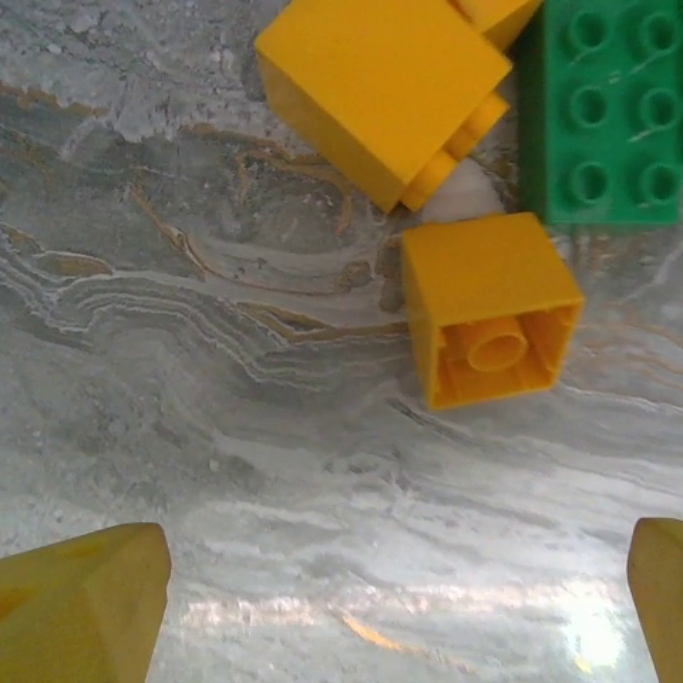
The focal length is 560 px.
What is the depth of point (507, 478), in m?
0.14
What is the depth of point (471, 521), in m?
0.14
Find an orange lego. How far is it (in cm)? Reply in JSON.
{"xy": [493, 295], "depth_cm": 11.2}
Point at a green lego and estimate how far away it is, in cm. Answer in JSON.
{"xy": [601, 63], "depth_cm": 12.1}
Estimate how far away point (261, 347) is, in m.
0.14
